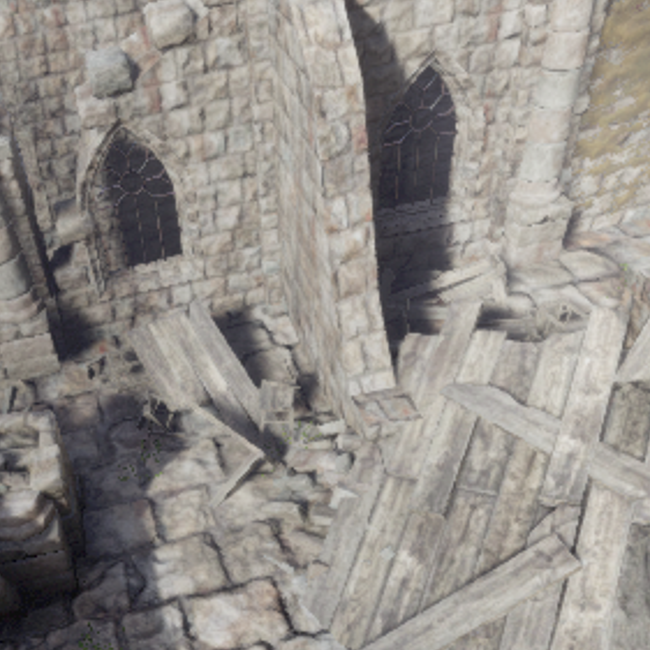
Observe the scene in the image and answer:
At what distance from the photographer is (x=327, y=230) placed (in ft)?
36.0

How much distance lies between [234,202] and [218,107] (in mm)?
1752

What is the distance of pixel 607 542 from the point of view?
9277 mm

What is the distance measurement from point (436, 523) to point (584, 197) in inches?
350

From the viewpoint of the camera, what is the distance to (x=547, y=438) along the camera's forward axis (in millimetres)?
10301

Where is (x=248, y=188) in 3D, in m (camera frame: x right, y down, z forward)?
(-1.48, -2.40, 13.60)

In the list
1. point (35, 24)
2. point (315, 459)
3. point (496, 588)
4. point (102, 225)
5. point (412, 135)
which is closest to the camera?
point (496, 588)

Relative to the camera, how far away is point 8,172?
1152cm

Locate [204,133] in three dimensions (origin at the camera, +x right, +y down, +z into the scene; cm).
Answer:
(-213, -319, 1270)

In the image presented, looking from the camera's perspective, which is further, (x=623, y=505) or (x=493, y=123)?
(x=493, y=123)

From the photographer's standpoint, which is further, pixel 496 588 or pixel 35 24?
pixel 35 24

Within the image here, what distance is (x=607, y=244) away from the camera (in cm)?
1657

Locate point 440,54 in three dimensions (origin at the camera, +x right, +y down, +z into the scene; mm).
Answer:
(1720, -4415, 13555)

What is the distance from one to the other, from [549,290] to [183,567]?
8.94m

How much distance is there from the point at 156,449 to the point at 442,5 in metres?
8.48

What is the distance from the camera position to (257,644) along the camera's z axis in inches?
361

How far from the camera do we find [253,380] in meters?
13.3

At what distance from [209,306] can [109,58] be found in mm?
4994

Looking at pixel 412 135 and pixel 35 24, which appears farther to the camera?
pixel 412 135

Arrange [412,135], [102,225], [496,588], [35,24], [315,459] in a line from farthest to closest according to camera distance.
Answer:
[412,135], [102,225], [35,24], [315,459], [496,588]

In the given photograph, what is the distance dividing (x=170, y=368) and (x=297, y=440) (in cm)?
257

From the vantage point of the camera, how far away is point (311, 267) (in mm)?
12233

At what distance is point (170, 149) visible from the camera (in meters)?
12.6
